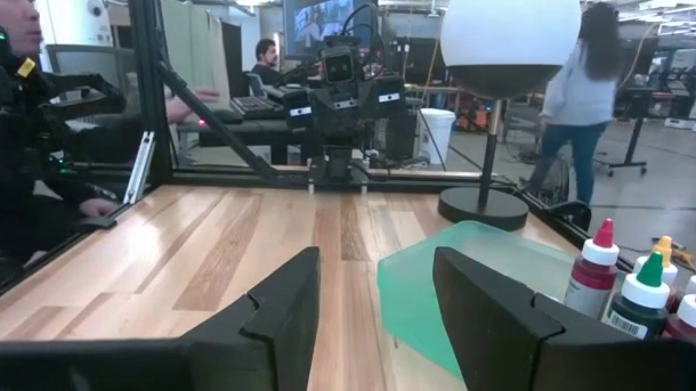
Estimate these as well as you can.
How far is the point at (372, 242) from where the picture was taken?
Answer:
Roughly 0.548 m
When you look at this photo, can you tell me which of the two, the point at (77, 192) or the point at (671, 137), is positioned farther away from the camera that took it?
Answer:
The point at (671, 137)
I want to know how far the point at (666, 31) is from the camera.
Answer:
Roughly 4.229 m
